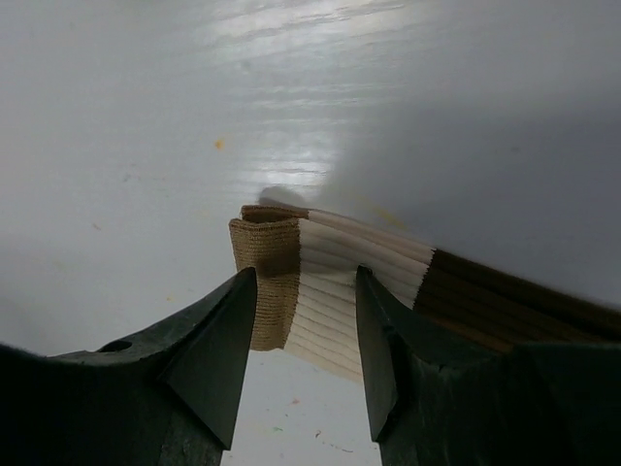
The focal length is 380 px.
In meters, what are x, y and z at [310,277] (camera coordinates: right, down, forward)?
(-0.003, 0.019, 0.158)

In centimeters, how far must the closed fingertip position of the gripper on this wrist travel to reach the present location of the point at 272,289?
1.8

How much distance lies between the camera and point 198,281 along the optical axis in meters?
0.195

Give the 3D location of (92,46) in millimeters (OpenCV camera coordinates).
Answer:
(-87, -72, 146)

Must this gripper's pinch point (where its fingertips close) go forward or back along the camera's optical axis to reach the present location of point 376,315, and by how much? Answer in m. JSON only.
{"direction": "back", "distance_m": 0.051}

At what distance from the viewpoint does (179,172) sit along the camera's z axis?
0.162 m

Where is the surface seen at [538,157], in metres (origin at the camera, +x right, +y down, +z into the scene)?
(0.061, -0.020, 0.105)

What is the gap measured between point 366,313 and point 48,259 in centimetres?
23.2

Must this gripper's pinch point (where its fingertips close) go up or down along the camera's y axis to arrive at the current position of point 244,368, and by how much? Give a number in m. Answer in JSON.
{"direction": "down", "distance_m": 0.028}

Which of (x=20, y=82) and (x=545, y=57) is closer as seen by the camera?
(x=545, y=57)

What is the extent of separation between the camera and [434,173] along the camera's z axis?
0.119 meters

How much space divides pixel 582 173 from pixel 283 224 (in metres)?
0.096

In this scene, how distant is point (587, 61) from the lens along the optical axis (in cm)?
9.1

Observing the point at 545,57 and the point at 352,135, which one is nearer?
the point at 545,57

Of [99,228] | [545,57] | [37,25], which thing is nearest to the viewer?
[545,57]

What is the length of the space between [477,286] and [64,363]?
4.82 inches

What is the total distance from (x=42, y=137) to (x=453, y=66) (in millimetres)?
192

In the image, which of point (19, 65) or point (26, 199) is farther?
point (26, 199)

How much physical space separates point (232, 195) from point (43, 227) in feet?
0.495

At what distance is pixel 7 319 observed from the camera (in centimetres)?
33.3

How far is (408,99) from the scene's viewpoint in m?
0.111

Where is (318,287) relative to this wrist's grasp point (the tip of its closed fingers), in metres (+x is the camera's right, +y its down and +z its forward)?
(0.006, 0.005, 0.009)

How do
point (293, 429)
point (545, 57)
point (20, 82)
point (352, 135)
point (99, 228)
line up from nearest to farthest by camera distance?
point (545, 57) < point (352, 135) < point (20, 82) < point (99, 228) < point (293, 429)

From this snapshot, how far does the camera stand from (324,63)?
11.5cm

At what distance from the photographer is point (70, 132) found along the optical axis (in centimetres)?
17.6

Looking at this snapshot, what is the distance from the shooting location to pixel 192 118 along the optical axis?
145 millimetres

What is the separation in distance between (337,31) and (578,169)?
0.254ft
